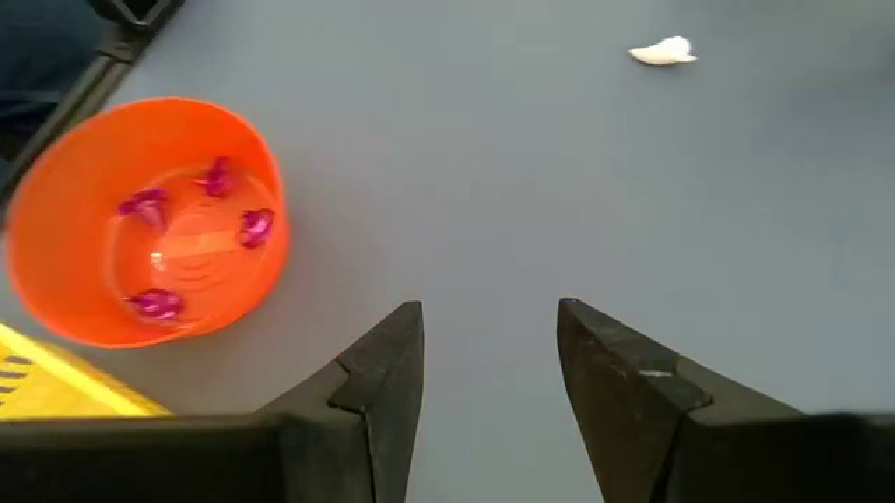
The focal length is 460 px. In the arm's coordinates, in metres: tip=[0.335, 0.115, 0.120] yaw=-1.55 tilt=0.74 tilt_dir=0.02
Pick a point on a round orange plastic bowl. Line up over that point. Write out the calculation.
Round orange plastic bowl: at (91, 256)
Going straight down, the gripper lands at: (469, 379)
Error right in the picture ~ -0.188 m
Error up in the picture ~ 0.058 m
Picture right, in the arm's axes = (cos(yaw), sin(yaw)) = (cos(-1.55), sin(-1.55)) = (0.021, -1.000)
Picture up, in the arm's axes = (-sin(yaw), cos(yaw)) = (1.000, 0.021)
Move = error right * picture right + error up * picture up = -0.188 * (0.021, -1.000) + 0.058 * (1.000, 0.021) = (0.054, 0.189) m
New position = tip + move = (0.335, 0.115) + (0.054, 0.189) = (0.389, 0.304) m
Length of the move = sqrt(0.054**2 + 0.189**2) = 0.197 m
Lined up to begin with (within 0.02 m)? 0.197 >= 0.02, so no
